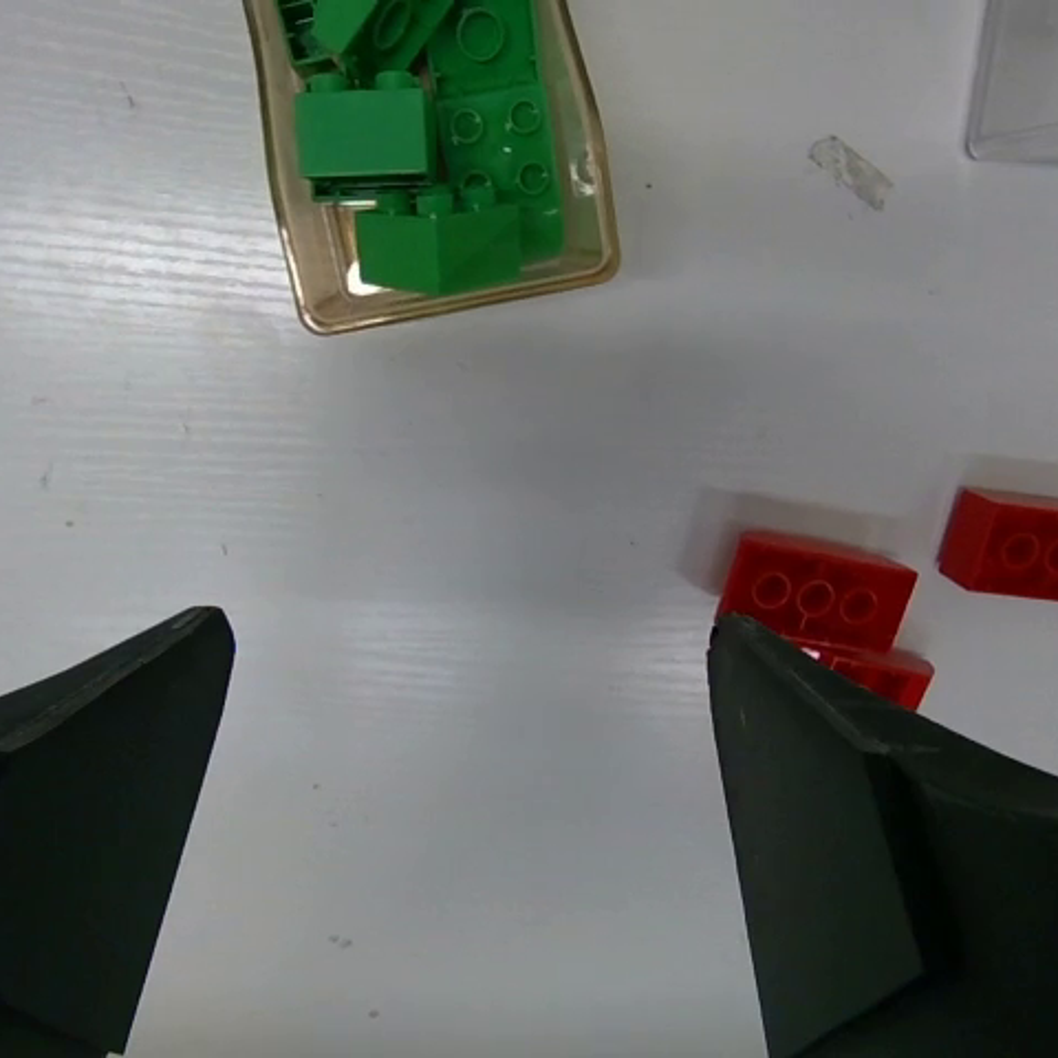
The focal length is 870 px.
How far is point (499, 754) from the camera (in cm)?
32.6
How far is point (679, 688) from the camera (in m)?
0.322
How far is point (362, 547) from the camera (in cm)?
29.8
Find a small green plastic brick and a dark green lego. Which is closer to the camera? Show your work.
Small green plastic brick: pixel (364, 137), depth ~ 20.8 cm
Dark green lego: pixel (497, 133), depth ~ 23.9 cm
Compare the depths: 20.8 < 23.9
Answer: small green plastic brick
